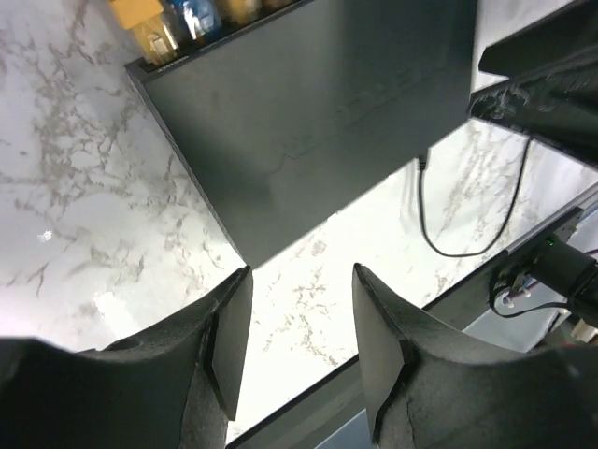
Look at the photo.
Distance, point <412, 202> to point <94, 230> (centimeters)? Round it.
about 21 cm
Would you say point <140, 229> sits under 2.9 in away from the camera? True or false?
false
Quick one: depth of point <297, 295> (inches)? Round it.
about 10 in
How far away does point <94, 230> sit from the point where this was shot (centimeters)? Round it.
about 15 cm
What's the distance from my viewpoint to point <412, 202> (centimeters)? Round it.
about 28 cm
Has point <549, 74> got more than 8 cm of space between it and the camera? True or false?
true
